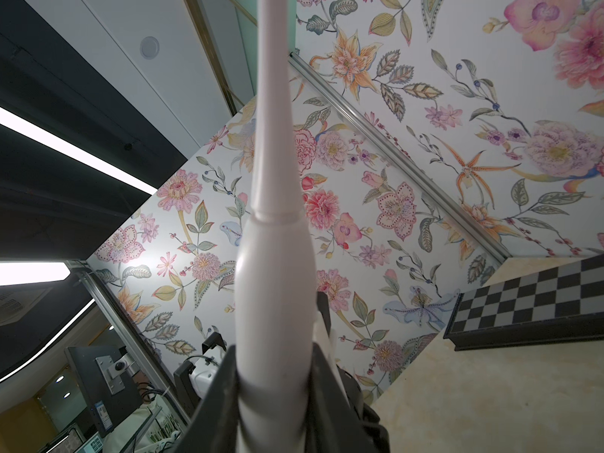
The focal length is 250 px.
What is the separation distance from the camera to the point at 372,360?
0.841 m

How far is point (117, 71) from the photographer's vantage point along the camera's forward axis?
147.9cm

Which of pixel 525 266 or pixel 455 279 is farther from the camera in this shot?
pixel 455 279

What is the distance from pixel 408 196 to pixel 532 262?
341 millimetres

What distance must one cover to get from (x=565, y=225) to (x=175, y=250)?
1.044 m

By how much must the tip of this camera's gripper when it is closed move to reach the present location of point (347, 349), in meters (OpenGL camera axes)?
(0.147, -0.315, -0.745)

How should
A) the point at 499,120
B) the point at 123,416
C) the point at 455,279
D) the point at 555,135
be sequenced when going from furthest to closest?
the point at 455,279, the point at 123,416, the point at 499,120, the point at 555,135

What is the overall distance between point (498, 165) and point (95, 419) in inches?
44.21

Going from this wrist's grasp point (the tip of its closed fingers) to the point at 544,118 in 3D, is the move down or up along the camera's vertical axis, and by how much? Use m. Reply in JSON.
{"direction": "up", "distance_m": 0.229}

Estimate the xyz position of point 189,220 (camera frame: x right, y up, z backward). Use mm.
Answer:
(-401, 20, -849)

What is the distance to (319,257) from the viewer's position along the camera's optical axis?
0.868 metres

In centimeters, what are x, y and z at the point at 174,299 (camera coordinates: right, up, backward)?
(-43.7, -23.1, -82.2)

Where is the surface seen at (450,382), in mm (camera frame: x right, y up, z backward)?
(327, -324, -625)

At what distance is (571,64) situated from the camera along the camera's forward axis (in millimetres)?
426

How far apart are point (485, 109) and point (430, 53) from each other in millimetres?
159

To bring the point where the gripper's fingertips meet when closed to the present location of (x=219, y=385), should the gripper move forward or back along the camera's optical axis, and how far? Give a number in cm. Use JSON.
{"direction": "back", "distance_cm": 2.2}

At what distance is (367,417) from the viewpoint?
0.251m

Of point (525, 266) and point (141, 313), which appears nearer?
point (525, 266)

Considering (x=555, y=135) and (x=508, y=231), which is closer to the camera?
(x=555, y=135)

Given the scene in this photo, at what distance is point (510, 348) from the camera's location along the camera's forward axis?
58.2cm

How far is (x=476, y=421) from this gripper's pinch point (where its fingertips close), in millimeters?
601

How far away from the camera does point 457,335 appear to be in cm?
66.6

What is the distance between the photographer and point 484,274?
34.67 inches

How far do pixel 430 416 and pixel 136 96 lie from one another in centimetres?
224.5

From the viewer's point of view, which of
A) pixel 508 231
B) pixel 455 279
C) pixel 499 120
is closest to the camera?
pixel 499 120

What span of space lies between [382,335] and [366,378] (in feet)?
0.442

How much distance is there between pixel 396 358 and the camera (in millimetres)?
844
